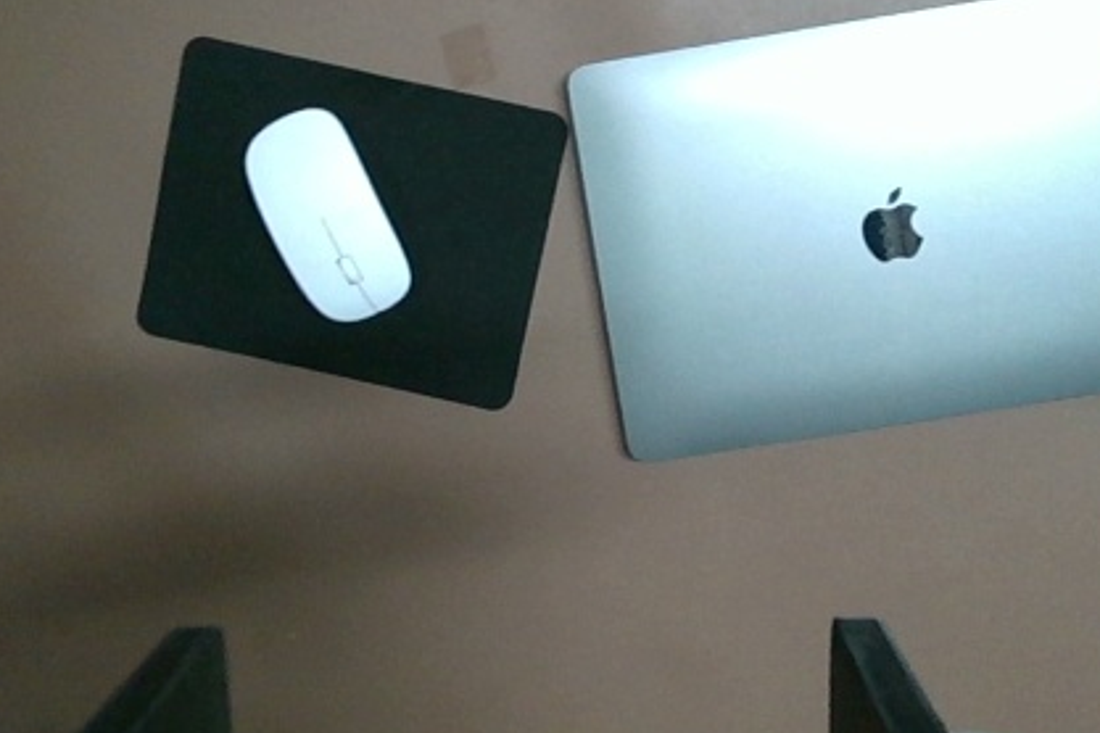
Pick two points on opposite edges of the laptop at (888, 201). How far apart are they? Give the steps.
True span ≈ 20.8 cm
Edge pixels: (860, 23), (923, 418)
Apparent span = √((923 − 860)² + (418 − 23)²) = 400 px
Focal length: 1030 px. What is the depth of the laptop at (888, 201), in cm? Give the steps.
Depth = focal length × true span / apparent span = 1030 × 20.8 / 400 = 53.6 cm
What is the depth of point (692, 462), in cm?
54.9
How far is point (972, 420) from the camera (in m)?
0.542
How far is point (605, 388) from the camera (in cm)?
54.5
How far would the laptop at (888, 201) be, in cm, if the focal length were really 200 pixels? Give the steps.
Depth = focal length × true span / apparent span = 200 × 20.8 / 400 = 10.4 cm
